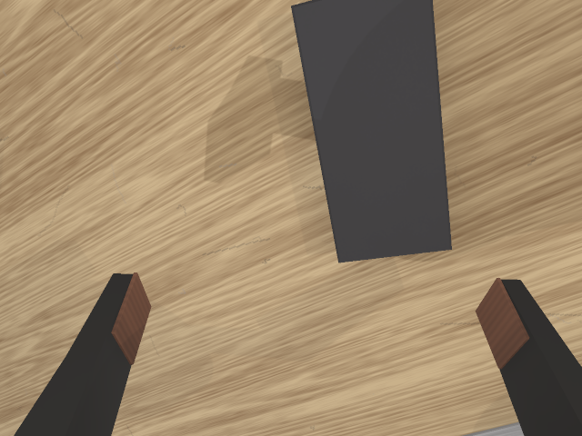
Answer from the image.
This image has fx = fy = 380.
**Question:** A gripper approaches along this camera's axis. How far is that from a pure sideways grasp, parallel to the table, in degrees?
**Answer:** 68°.

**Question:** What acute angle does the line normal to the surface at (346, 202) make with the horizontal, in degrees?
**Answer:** 90°.

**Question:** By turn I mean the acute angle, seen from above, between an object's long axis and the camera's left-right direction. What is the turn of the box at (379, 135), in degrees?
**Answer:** 78°.

